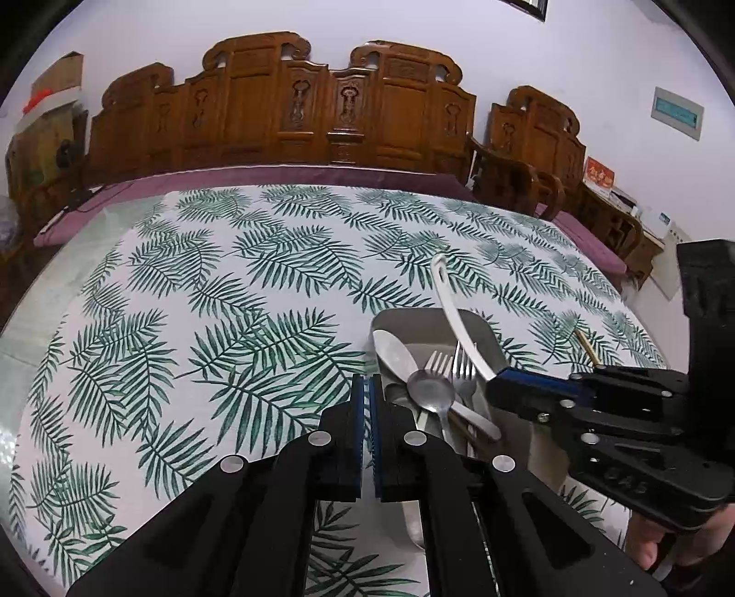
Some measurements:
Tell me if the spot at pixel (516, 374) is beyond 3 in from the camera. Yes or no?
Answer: Yes
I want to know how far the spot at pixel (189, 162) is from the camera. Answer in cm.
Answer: 100.8
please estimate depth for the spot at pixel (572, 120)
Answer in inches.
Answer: 39.8
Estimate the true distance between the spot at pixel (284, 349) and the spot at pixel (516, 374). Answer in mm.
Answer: 217
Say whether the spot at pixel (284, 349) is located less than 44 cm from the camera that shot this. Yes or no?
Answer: Yes
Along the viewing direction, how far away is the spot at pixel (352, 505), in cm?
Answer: 17.9
